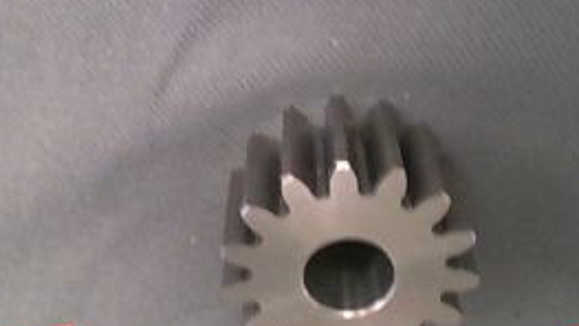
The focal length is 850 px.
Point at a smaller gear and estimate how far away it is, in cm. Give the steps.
Pixel: (348, 267)
Edges: (225, 234), (472, 234)
Apparent size = 472 − 225 = 247 px
Physical size ≈ 4.0 cm
Distance = focal length × physical size / apparent size = 850 × 4.0 / 247 = 13.8 cm
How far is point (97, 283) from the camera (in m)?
0.172
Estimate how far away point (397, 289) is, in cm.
14.1
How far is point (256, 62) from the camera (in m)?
0.148
